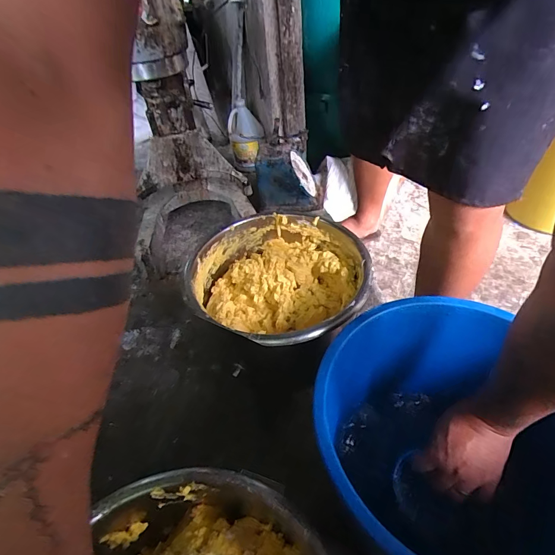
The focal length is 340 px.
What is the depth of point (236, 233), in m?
0.623
